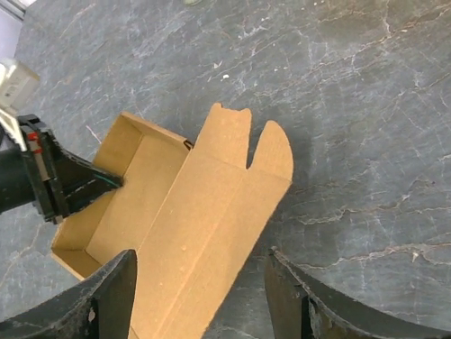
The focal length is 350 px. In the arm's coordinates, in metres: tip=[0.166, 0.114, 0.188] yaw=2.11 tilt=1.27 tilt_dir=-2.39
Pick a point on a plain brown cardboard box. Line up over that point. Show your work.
Plain brown cardboard box: at (193, 212)
Where the gripper would land: (326, 293)
Error right in the picture ≈ -0.088 m
Error up in the picture ≈ 0.071 m
Picture right, in the arm's axes = (cos(yaw), sin(yaw)) = (cos(2.11), sin(2.11)) = (-0.513, 0.858)
Picture up, in the arm's axes = (-sin(yaw), cos(yaw)) = (-0.858, -0.513)
Move = error right × picture right + error up × picture up = -0.088 × (-0.513, 0.858) + 0.071 × (-0.858, -0.513) = (-0.016, -0.112) m
New position = tip + move = (0.166, 0.114) + (-0.016, -0.112) = (0.150, 0.002) m
Length of the move = √((-0.016)² + (-0.112)²) = 0.113 m
Lined up to begin with (within 0.02 m)? 0.113 ≥ 0.02, so no
